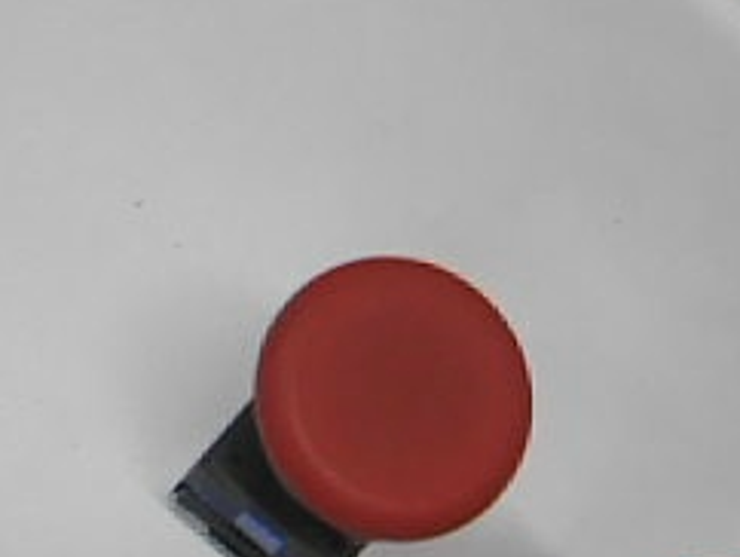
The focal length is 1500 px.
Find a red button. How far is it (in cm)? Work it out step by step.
Position in the image: (389, 365)
Edges: (293, 299), (494, 501)
Apparent size = √((494 - 293)² + (501 - 299)²) = 285 px
Real size ≈ 3.8 cm
Distance from the camera = focal length · real size / apparent size = 1500 · 3.8 / 285 = 20.0 cm
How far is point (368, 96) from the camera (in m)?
0.287
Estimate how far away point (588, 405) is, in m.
0.290
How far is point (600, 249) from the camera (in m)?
0.297
